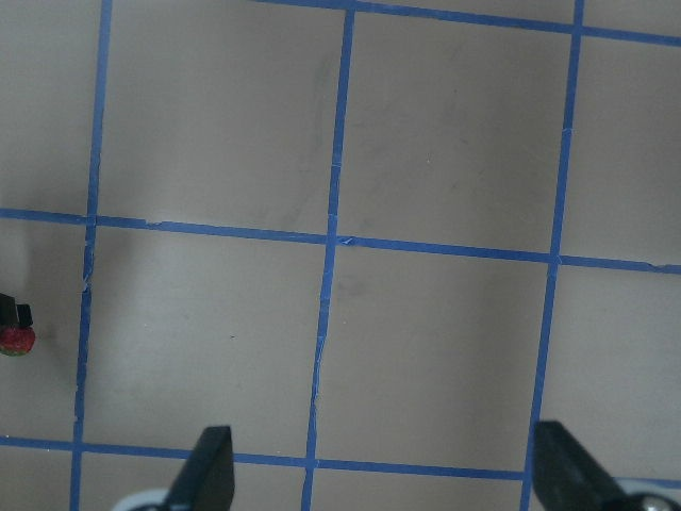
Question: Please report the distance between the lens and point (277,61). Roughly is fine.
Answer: 50 cm

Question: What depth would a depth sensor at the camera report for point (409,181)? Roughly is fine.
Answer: 51 cm

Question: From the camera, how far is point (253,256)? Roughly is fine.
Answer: 51 cm

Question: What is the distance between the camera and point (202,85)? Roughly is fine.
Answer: 50 cm

